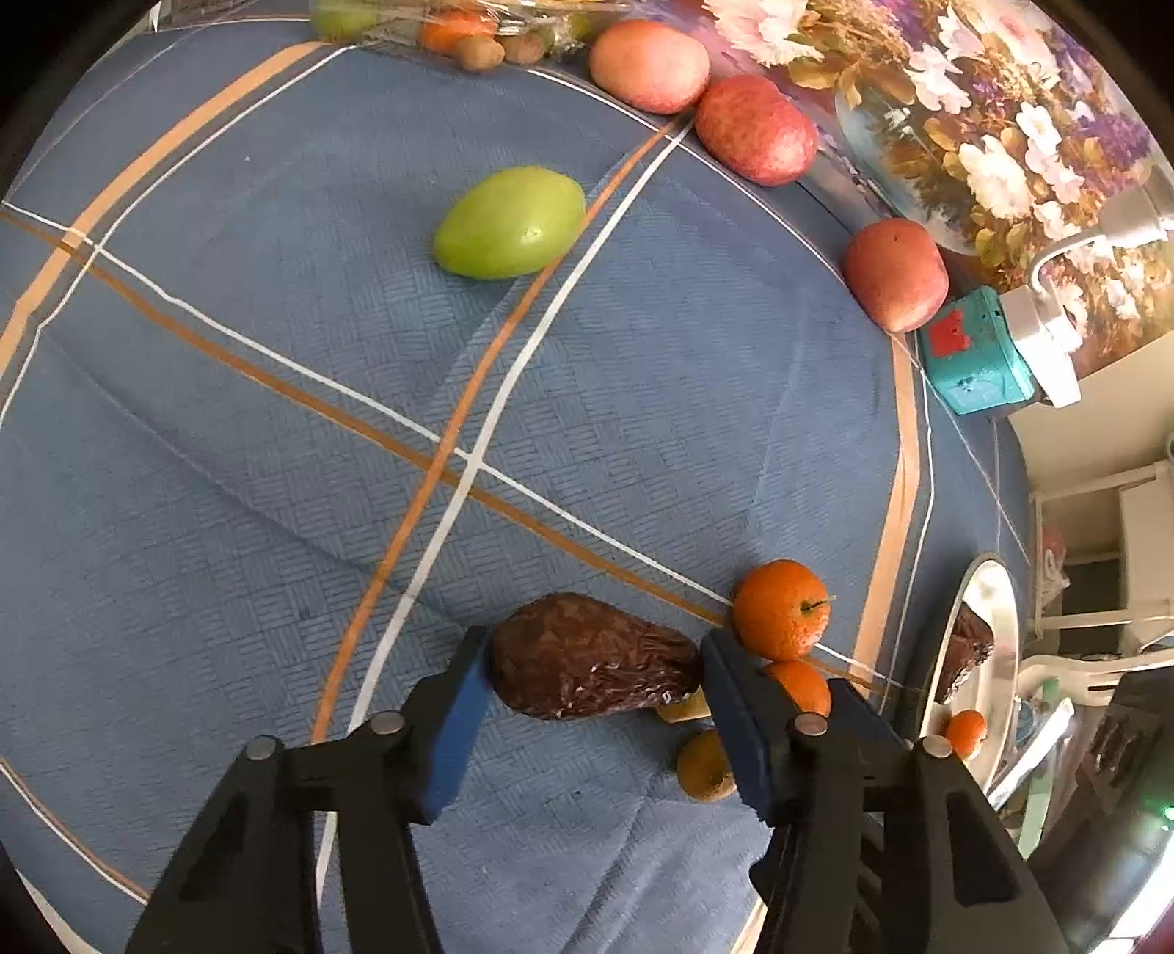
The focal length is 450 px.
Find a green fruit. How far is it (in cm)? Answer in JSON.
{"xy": [519, 216], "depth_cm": 10.9}
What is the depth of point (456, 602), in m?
0.117
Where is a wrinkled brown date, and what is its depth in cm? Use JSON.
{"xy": [569, 657], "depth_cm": 9.8}
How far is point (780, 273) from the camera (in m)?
0.190
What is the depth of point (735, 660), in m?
0.098
